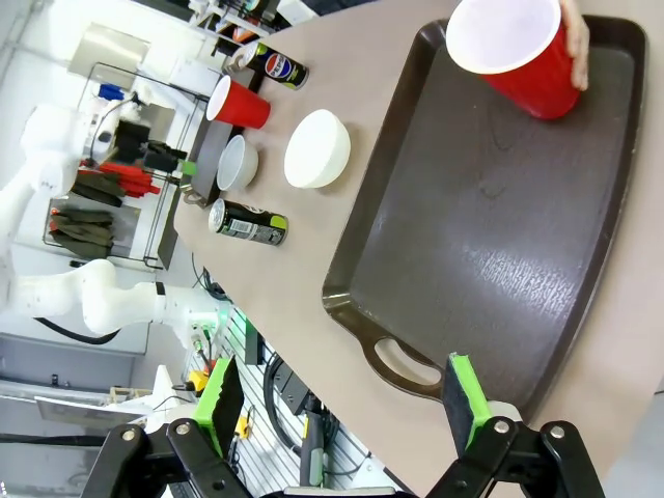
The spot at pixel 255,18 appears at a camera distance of 277.7 cm.
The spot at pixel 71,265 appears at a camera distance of 379.9 cm.
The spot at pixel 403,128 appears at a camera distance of 42.7 cm.
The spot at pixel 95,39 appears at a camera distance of 302.2 cm.
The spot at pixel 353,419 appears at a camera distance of 41.6 cm.
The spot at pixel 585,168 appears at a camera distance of 26.4 cm.
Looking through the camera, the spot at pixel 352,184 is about 49.2 cm away.
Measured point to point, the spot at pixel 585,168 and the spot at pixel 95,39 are 458.4 cm apart.
